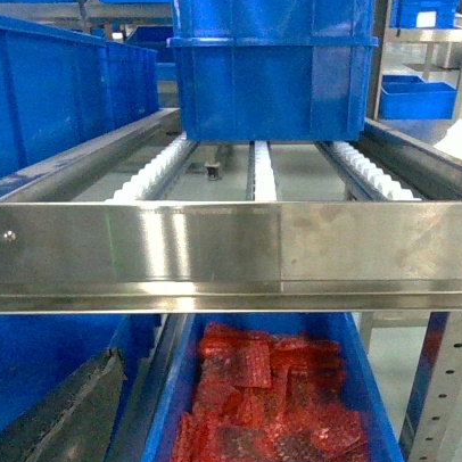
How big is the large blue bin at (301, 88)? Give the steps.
Physical span ≈ 32.2 cm
Edge pixels: (180, 90), (367, 88)
Apparent span = √((367 - 180)² + (90 - 88)²) = 187 px
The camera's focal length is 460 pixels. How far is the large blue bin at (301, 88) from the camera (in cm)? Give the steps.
Depth = focal length · physical span / apparent span = 460 · 32.2 / 187 = 79.2 cm
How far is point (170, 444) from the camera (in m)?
0.69
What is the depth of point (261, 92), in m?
0.79
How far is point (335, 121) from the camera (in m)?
0.80
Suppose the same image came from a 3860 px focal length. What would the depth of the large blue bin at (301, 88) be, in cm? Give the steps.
Depth = focal length · physical span / apparent span = 3860 · 32.2 / 187 = 664.7 cm
